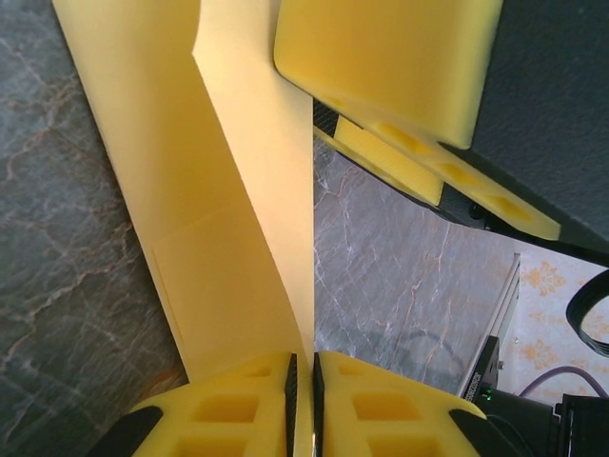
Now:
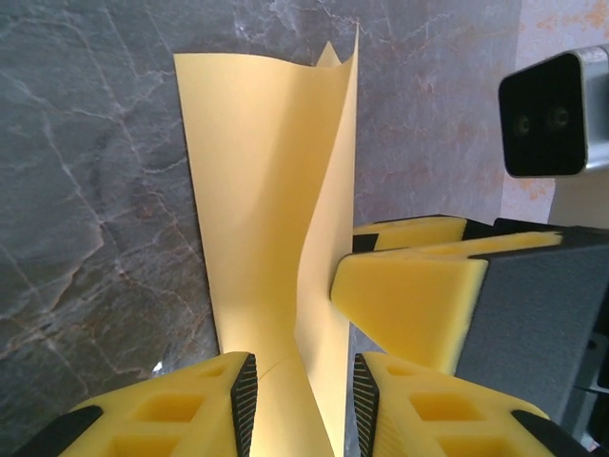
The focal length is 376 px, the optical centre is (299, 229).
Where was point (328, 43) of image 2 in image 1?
out of view
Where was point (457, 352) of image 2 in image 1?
[479, 44]
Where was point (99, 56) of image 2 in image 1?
out of view
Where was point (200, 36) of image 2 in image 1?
out of view
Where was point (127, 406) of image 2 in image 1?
on the gripper
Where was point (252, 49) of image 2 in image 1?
out of view
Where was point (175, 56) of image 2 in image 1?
out of view
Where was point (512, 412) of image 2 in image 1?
on the gripper
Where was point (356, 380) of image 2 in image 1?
on the gripper
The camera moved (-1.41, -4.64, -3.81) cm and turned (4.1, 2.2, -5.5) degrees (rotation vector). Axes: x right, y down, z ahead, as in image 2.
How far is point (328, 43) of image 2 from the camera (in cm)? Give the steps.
Same point in image 1: out of view, so can't triangulate
Estimated depth ~ 13.6 cm
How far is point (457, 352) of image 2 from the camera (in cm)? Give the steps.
Same point in image 1: (479, 44)
Lens distortion: small
Without the rotation = (479, 44) rotated by (-4.1, -2.2, 5.5) degrees = (471, 96)
Shift in y = 96 - 352 = -256 px
Pixels from centre = 96 - 229 = -133 px
Depth = (focal length * move down - pixels from centre * move ahead) / shift = (376 * (-4.64) - (-133) * (-3.81)) / (-256) = (-1744.64 - 506.73) / (-256) = -2251.37 / (-256) = 8.8 cm
